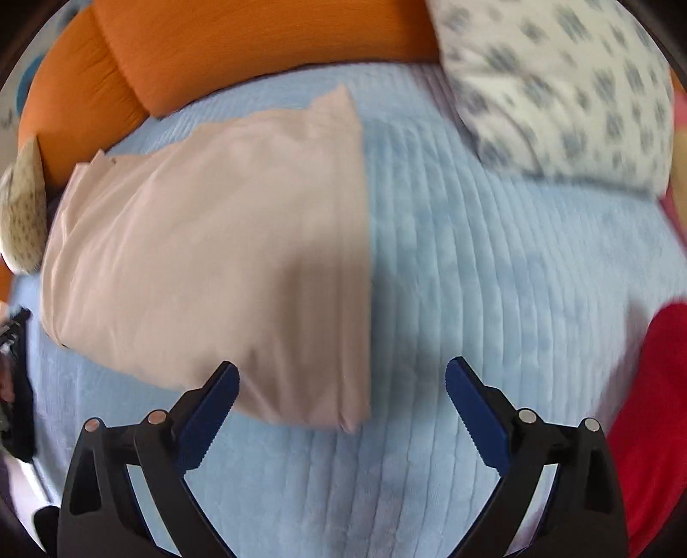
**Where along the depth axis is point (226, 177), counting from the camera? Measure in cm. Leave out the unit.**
19

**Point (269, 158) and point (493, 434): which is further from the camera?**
point (269, 158)

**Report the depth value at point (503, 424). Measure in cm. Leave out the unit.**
6

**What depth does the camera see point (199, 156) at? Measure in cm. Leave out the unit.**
21

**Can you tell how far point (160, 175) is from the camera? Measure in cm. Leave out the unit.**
21

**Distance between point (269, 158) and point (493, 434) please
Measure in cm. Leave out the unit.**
22

